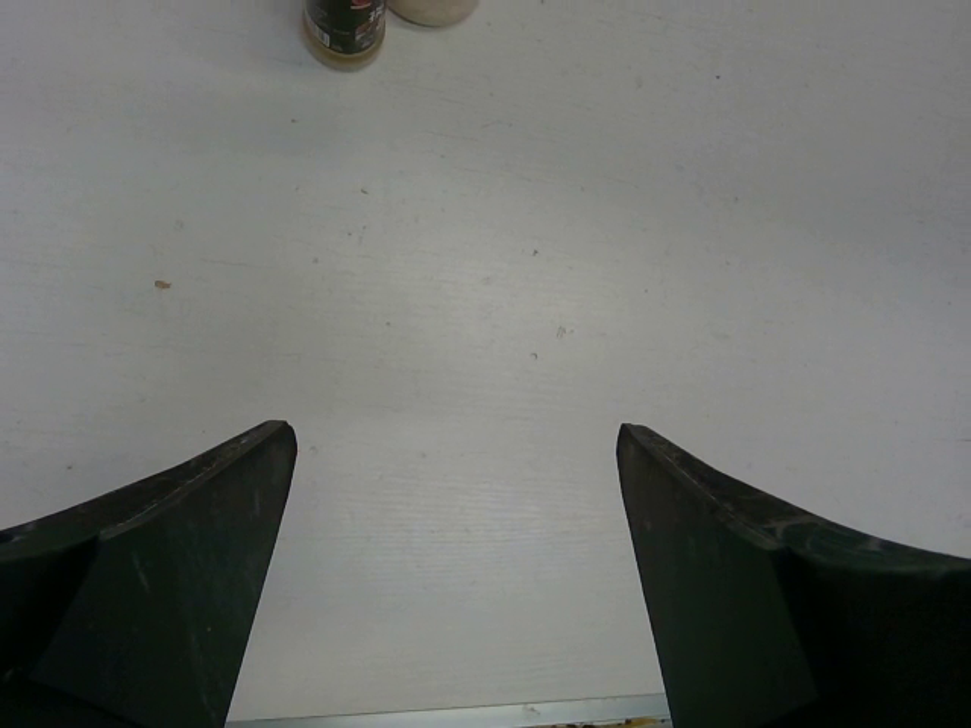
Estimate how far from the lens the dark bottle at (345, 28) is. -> 26.4 cm
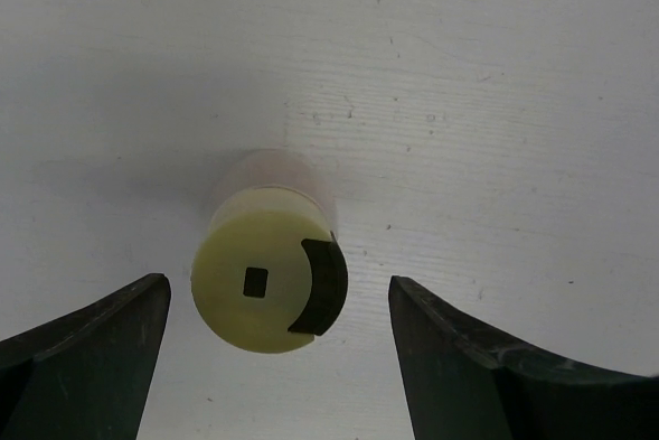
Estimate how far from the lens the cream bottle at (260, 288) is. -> 13.1 cm
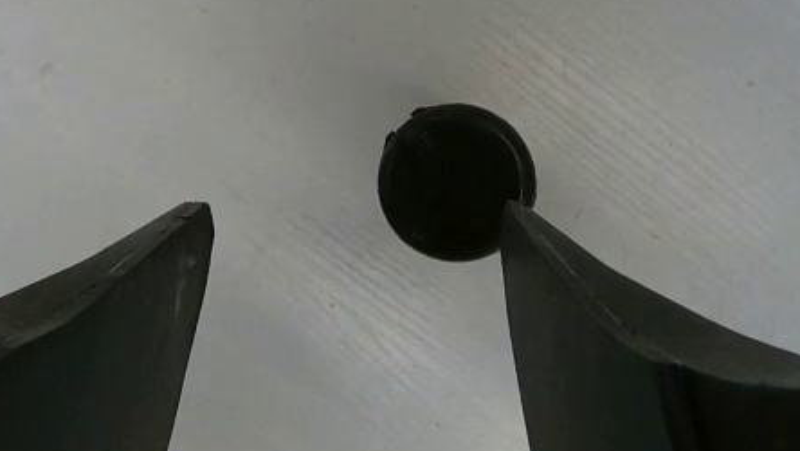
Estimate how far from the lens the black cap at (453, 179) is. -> 17.9 cm
